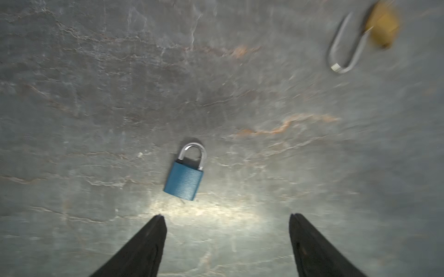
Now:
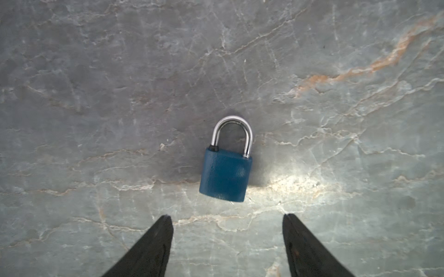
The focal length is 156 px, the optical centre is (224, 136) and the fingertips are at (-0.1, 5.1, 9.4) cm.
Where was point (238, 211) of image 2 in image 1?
[187, 209]
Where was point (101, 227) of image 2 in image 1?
[59, 218]
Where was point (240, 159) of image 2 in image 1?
[196, 171]
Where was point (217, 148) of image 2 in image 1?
[181, 161]
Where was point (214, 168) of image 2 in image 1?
[177, 175]
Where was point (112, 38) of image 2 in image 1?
[122, 75]
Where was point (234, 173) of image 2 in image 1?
[191, 180]
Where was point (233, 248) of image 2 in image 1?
[178, 240]
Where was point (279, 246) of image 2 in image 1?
[212, 239]
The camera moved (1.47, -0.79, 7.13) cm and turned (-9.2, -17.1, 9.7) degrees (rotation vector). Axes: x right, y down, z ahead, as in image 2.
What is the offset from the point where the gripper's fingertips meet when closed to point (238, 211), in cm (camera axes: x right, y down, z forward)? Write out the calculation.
In image 1: (187, 209)
Lens distortion: small
Corrected for the turn = (187, 209) rotated by (9.2, 17.1, -9.7) degrees = (245, 180)
Disparity in y = 180 - 211 = -31 px
Pixels from centre = 180 - 136 = 44 px
Depth = (focal length · move down - pixels from centre · move ahead) / disparity = (156 · (-0.79) - 44 · 7.13) / (-31) = (-123.24 - 313.72) / (-31) = -436.96 / (-31) = 14.1 cm
Right of the camera ≈ 1.2 cm
Down from the camera ≈ 6.4 cm
Offset = (right, down, depth) - fingertips = (1.2, 6.4, 14.1) - (-0.1, 5.1, 9.4) = (1.3, 1.3, 4.7) cm
If I closed now, would that point be between the fingertips? no
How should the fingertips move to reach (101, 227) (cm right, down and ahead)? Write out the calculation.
In image 1: (59, 218)
Lens distortion: small
Corrected for the turn = (59, 218) rotated by (9.2, 17.1, -9.7) degrees = (152, 192)
Disparity in x = 152 - 101 = 51 px
Pixels from centre = 152 - 224 = -72 px
Depth = (focal length · move right - pixels from centre · move ahead) / disparity = (156 · 1.47 - (-72) · 7.13) / 51 = (229.32 - (-513.36)) / 51 = 742.68 / 51 = 14.6 cm
Right of the camera ≈ -11.6 cm
Down from the camera ≈ 8.0 cm
Offset = (right, down, depth) - fingertips = (-11.6, 8.0, 14.6) - (-0.1, 5.1, 9.4) = (-11.5, 2.9, 5.2) cm
If I closed now, would that point be between the fingertips? no
